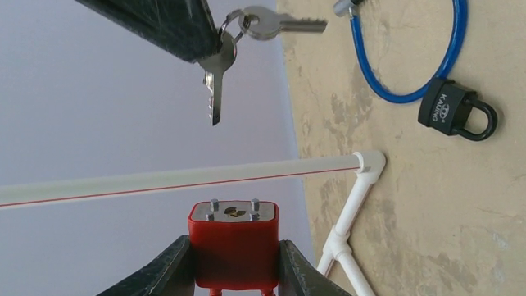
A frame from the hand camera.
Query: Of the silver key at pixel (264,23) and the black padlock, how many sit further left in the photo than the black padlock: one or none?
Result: one
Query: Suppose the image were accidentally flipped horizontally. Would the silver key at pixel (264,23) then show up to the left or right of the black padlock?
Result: right
